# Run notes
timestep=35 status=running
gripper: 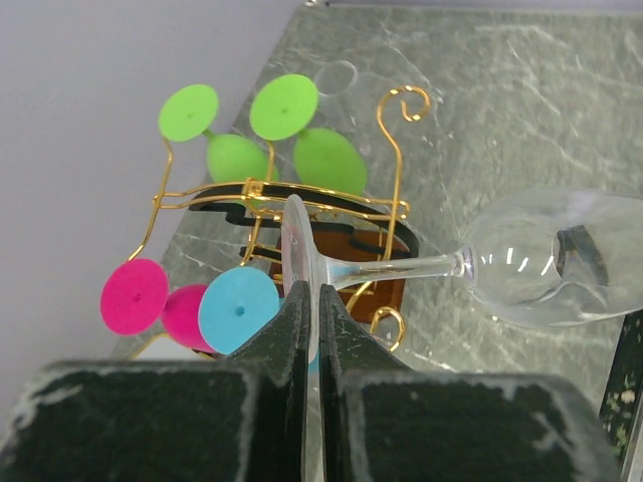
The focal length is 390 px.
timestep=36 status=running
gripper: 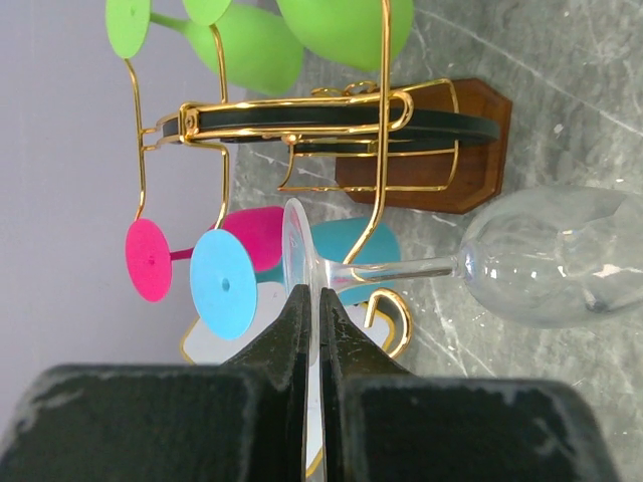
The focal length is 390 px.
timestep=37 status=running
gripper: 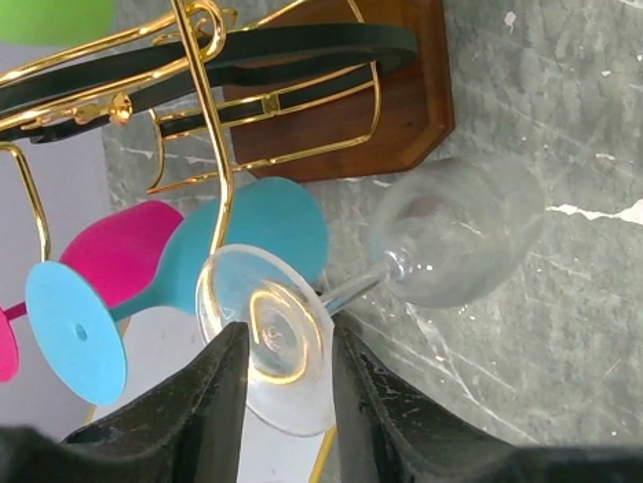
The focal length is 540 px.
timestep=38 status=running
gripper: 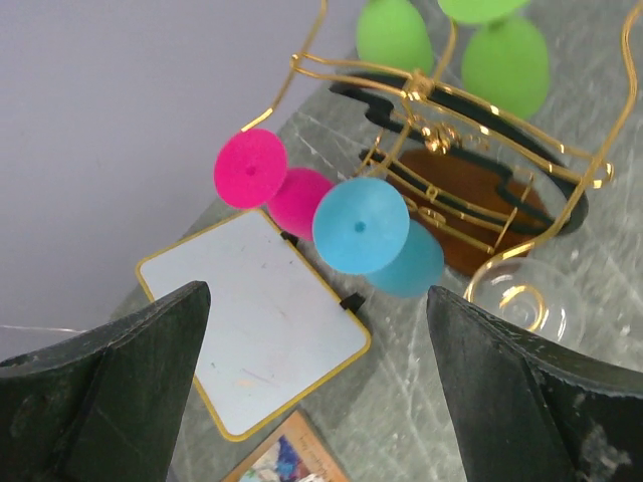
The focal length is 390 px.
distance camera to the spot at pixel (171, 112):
563mm
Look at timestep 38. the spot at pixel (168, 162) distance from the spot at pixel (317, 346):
368mm
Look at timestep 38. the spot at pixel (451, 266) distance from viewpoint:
505mm
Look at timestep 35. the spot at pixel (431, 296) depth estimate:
550mm
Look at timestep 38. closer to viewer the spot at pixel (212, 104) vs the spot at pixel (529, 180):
the spot at pixel (529, 180)
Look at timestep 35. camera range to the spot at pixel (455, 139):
620mm
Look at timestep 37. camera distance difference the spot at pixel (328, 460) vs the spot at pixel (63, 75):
355mm
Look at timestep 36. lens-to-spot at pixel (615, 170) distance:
331mm
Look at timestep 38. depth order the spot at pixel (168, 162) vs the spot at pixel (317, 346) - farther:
the spot at pixel (168, 162)
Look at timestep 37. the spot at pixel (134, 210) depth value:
437mm
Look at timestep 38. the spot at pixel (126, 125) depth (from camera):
536mm
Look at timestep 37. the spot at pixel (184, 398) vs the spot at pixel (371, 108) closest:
the spot at pixel (184, 398)
